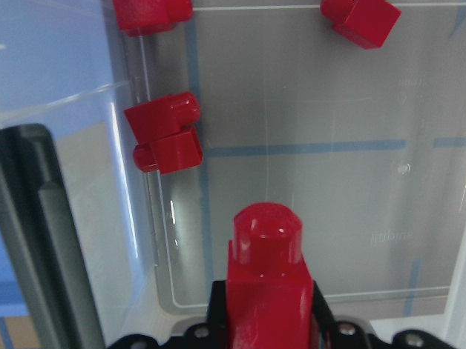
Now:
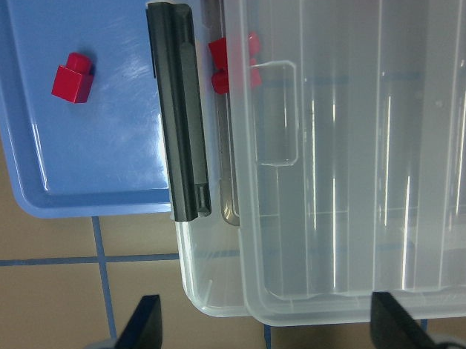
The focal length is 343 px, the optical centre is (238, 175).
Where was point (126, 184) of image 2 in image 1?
hidden
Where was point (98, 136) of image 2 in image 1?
hidden
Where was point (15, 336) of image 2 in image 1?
out of view
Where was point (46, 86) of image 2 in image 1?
out of view
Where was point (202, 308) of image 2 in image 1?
out of view
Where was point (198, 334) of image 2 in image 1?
out of view
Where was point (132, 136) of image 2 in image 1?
hidden
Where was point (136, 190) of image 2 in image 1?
hidden
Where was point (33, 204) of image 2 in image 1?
out of view
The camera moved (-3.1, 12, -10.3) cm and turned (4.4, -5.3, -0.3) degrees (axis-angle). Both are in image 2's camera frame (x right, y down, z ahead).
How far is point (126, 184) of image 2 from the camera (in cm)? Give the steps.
Match in image 1: hidden, so can't triangulate
Depth ≈ 47.5 cm
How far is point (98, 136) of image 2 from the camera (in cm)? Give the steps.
Match in image 1: hidden, so can't triangulate
Depth ≈ 46.0 cm
